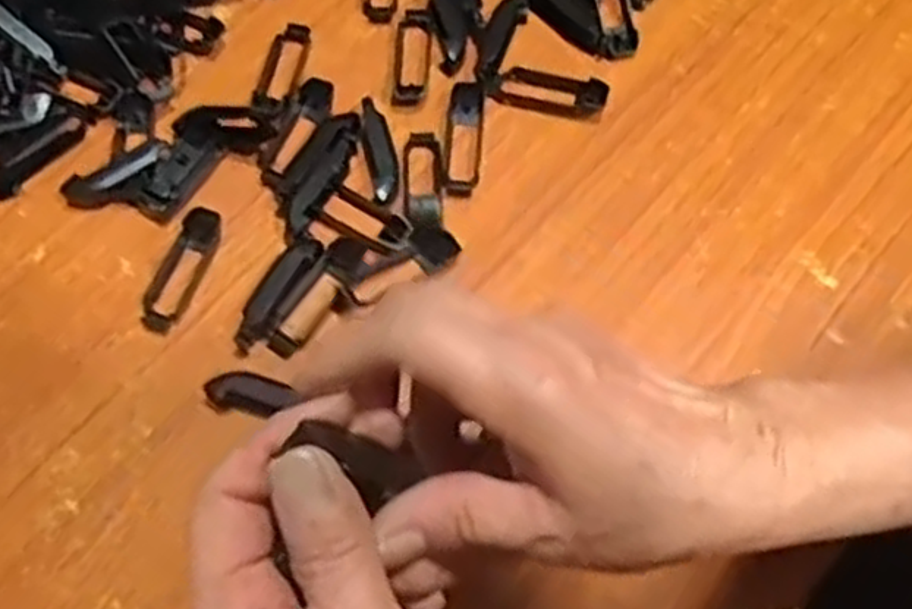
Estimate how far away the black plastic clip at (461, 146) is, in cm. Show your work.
Opposite edges: (468, 81), (460, 198)
Physical size ≈ 5.5 cm
Apparent size = √((468 - 460)² + (198 - 81)²) = 117 px
Focal length ≈ 1010 px
Depth = focal length × physical size / apparent size = 1010 × 5.5 / 117 = 47.5 cm
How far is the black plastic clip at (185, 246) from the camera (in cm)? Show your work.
Opposite edges: (213, 209), (151, 332)
Physical size ≈ 6.0 cm
Apparent size = √((213 - 151)² + (332 - 209)²) = 138 px
Depth = focal length × physical size / apparent size = 1010 × 6.0 / 138 = 43.9 cm
